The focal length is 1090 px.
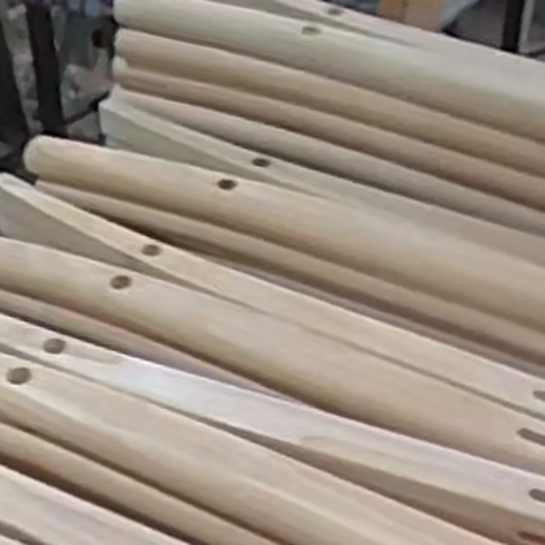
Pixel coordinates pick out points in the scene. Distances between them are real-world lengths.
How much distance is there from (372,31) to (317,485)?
0.48 metres

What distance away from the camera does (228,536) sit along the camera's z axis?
0.67m

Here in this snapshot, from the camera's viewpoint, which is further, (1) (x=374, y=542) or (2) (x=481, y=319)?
(2) (x=481, y=319)

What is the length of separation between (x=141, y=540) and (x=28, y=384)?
16.7 centimetres

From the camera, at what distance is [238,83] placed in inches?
40.19

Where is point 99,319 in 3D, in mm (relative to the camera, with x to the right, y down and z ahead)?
(-139, 38, 877)

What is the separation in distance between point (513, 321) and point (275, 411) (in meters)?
0.23

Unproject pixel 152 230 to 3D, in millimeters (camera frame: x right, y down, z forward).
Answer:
(-105, -36, 964)

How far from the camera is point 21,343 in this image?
771 mm

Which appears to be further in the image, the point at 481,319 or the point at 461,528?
the point at 481,319

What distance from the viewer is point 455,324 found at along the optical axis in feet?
2.80

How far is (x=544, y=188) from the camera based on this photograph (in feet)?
2.95

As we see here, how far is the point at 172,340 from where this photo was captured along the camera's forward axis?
847mm

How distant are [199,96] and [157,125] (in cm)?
4.9

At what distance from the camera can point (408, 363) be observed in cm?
80.7

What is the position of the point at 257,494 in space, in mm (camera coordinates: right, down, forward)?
(-9, 135, 655)

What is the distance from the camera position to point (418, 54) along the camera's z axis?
944mm

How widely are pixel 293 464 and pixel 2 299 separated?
13.67 inches

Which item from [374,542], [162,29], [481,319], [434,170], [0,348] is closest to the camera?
[374,542]

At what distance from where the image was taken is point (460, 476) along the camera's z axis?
67.2 centimetres

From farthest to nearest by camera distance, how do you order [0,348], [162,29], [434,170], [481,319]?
[162,29]
[434,170]
[481,319]
[0,348]

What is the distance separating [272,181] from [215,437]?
0.33 m
